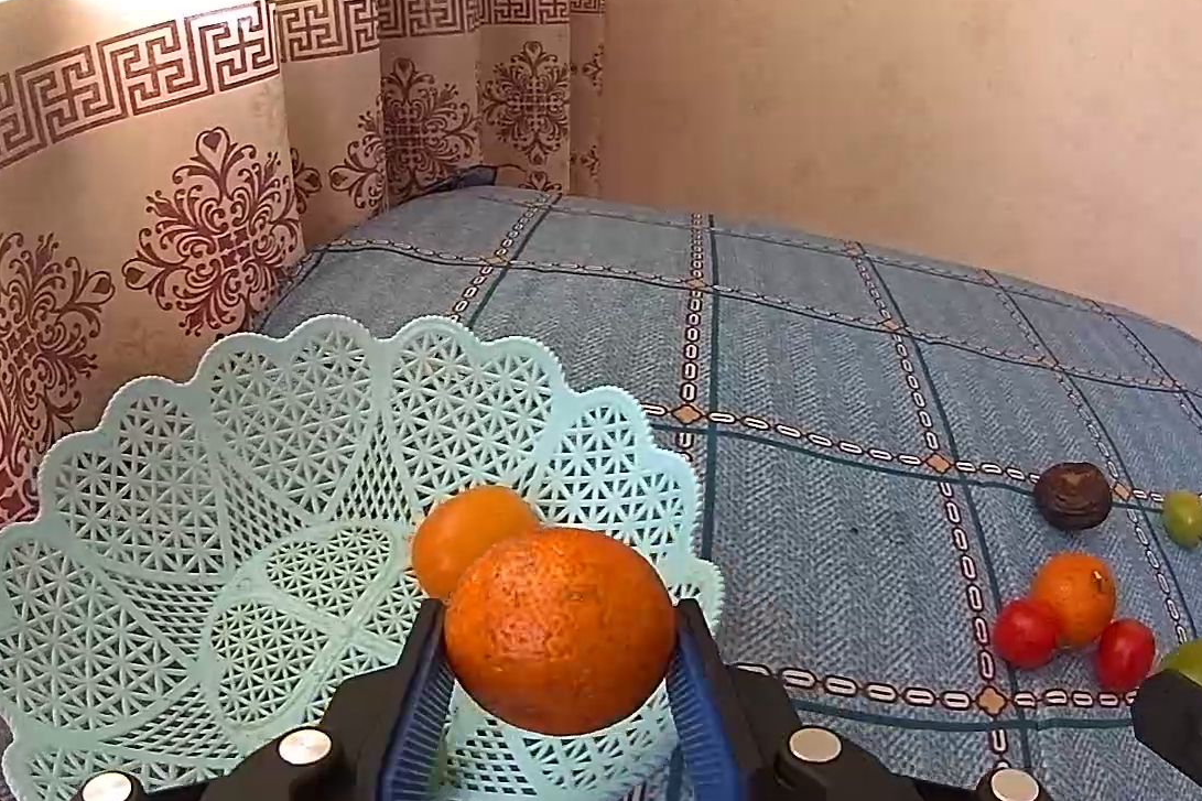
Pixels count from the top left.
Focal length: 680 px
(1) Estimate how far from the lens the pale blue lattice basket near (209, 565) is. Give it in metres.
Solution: around 0.220 metres
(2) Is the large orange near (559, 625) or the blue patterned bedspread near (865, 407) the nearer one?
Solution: the large orange
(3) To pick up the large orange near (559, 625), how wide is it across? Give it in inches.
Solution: around 1.5 inches
